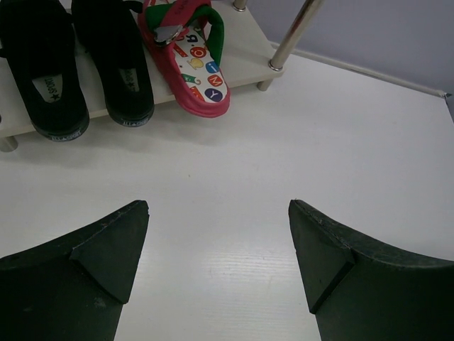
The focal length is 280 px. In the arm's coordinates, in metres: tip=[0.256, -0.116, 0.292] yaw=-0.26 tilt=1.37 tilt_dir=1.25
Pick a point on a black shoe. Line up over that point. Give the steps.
Black shoe: pixel (37, 33)
Spot straight below the gripper: (164, 273)
Error right in the image ≈ -0.198 m
Error up in the image ≈ 0.262 m
Image right, in the arm's axes = (cos(yaw), sin(yaw)) = (cos(-0.26), sin(-0.26)) = (0.966, -0.257)
Image up, in the arm's axes = (-sin(yaw), cos(yaw)) = (0.257, 0.966)
Move = error right · image right + error up · image up = -0.198 · (0.966, -0.257) + 0.262 · (0.257, 0.966) = (-0.124, 0.304) m
Target = tip + move = (0.256, -0.116) + (-0.124, 0.304) = (0.132, 0.188) m
Length of the move = √((-0.124)² + 0.304²) = 0.328 m
Lined up to begin with (within 0.02 m)? 0.328 ≥ 0.02, so no
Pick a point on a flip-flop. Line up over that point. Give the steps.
Flip-flop: pixel (186, 57)
Spot straight below the gripper: (164, 273)
Error right in the image ≈ -0.008 m (measured in the arm's xy plane; from this camera angle, the point appears right of the landing spot)
Error up in the image ≈ 0.304 m
Image right, in the arm's axes = (cos(yaw), sin(yaw)) = (cos(-0.26), sin(-0.26)) = (0.966, -0.257)
Image up, in the arm's axes = (-sin(yaw), cos(yaw)) = (0.257, 0.966)
Move = error right · image right + error up · image up = -0.008 · (0.966, -0.257) + 0.304 · (0.257, 0.966) = (0.070, 0.296) m
Target = tip + move = (0.256, -0.116) + (0.070, 0.296) = (0.326, 0.180) m
Length of the move = √(0.070² + 0.296²) = 0.304 m
Lined up to begin with (within 0.02 m)? 0.304 ≥ 0.02, so no
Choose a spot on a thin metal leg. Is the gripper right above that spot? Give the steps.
Thin metal leg: pixel (279, 62)
Spot straight below the gripper: (164, 273)
Error right in the image ≈ 0.164 m
Error up in the image ≈ 0.368 m
Image right, in the arm's axes = (cos(yaw), sin(yaw)) = (cos(-0.26), sin(-0.26)) = (0.966, -0.257)
Image up, in the arm's axes = (-sin(yaw), cos(yaw)) = (0.257, 0.966)
Move = error right · image right + error up · image up = 0.164 · (0.966, -0.257) + 0.368 · (0.257, 0.966) = (0.253, 0.313) m
Target = tip + move = (0.256, -0.116) + (0.253, 0.313) = (0.509, 0.197) m
Length of the move = √(0.253² + 0.313²) = 0.402 m
Lined up (within 0.02 m)? 0.402 ≥ 0.02, so no
